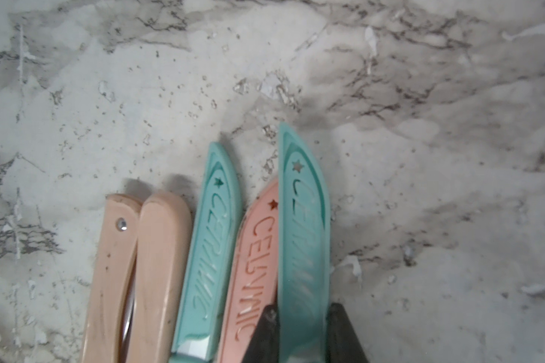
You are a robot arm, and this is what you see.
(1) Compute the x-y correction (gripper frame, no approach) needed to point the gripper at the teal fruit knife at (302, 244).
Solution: right by 0.1 in, up by 1.1 in
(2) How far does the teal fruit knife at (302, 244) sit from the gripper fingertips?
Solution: 1.1 in
